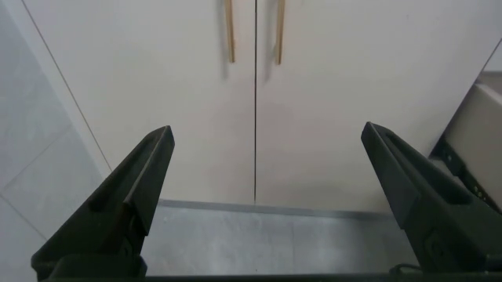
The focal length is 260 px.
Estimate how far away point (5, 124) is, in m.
0.462
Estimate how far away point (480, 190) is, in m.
0.481
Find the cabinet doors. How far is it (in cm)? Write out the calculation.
Position in the image: (354, 102)
Edge pixels: (256, 106), (458, 106)
Size in pixels = 458 − 256 = 202 px
Real size ≈ 41.2 cm
Distance from the camera = focal length × real size / size in pixels = 260 × 41.2 / 202 = 53.0 cm
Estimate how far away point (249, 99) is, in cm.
54.3
